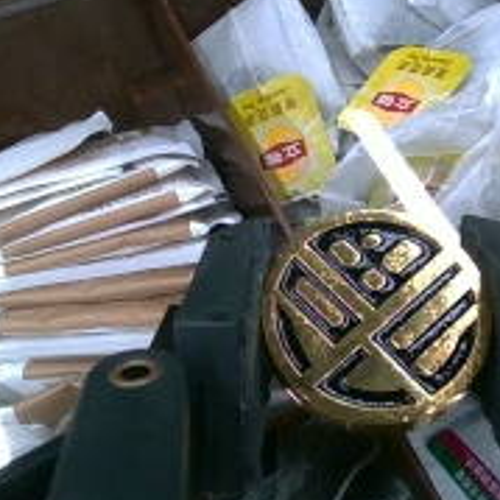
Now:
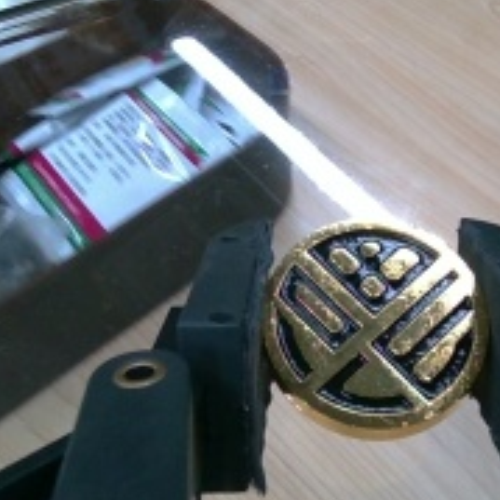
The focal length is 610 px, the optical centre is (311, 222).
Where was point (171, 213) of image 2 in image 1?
out of view
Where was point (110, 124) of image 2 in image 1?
out of view
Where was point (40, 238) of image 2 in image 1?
out of view
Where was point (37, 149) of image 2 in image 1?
out of view
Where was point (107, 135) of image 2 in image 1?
out of view
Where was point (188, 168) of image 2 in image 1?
out of view
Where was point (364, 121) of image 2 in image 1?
out of view
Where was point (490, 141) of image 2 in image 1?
out of view
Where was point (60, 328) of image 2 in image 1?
out of view
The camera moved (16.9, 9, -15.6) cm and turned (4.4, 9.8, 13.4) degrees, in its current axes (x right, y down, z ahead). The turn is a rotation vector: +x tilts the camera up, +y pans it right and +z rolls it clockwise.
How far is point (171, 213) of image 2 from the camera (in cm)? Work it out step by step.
In image 1: out of view, so can't triangulate
Depth by eye ≈ 22.9 cm
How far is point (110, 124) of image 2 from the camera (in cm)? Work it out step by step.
In image 1: out of view, so can't triangulate
Depth by eye ≈ 25.7 cm
